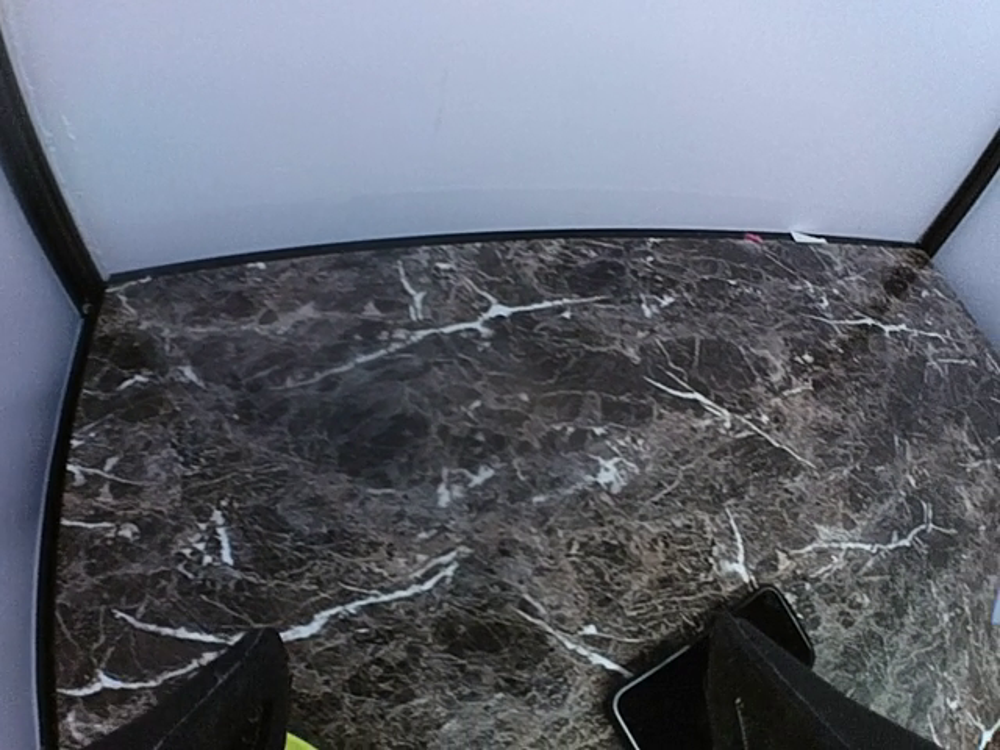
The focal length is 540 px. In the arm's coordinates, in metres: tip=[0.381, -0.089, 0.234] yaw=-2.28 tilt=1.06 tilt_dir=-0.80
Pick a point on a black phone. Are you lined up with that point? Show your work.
Black phone: pixel (658, 710)
Going straight down, the gripper lands at: (435, 699)
Gap right in the image ≈ 0.131 m
Gap up in the image ≈ -0.013 m
Image right, in the arm's axes = (cos(yaw), sin(yaw)) = (cos(-2.28), sin(-2.28)) = (-0.651, -0.759)
Image up, in the arm's axes = (-sin(yaw), cos(yaw)) = (0.759, -0.651)
Move = gap right · image right + gap up · image up = 0.131 · (-0.651, -0.759) + (-0.013) · (0.759, -0.651) = (-0.095, -0.091) m
Target = tip + move = (0.381, -0.089) + (-0.095, -0.091) = (0.286, -0.180) m
Length of the move = √((-0.095)² + (-0.091)²) = 0.132 m
Lined up (within 0.02 m)? 0.132 ≥ 0.02, so no
